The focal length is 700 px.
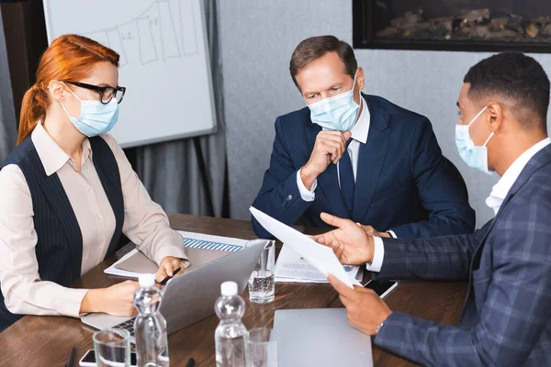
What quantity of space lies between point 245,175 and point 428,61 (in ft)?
3.80

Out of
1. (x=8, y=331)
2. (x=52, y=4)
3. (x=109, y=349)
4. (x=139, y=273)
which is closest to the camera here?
(x=109, y=349)

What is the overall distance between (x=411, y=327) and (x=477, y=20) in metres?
2.25

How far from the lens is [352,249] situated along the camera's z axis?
1.75 meters

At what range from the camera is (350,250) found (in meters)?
1.75

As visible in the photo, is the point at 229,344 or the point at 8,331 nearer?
the point at 229,344

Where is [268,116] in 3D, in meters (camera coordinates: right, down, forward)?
(-0.04, -0.35, 3.69)

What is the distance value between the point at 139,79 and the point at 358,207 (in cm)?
142

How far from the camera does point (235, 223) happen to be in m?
2.15

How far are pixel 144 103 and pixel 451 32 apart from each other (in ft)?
4.82

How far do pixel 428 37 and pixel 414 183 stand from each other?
4.43 feet

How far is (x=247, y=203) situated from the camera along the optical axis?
3.85m

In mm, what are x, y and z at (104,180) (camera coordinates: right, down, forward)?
(-477, -9, 1959)

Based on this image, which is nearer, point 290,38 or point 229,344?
point 229,344

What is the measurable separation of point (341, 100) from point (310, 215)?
0.39 metres

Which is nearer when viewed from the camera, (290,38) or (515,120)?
(515,120)

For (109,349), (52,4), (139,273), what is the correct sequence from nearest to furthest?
(109,349) → (139,273) → (52,4)

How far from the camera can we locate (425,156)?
86.1 inches

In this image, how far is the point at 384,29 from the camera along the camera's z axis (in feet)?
11.3

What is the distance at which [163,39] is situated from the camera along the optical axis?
3.25 m

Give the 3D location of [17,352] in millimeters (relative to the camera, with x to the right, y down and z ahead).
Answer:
(-514, 338, 1403)

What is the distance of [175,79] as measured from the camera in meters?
3.33

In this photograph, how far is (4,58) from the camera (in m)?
2.73
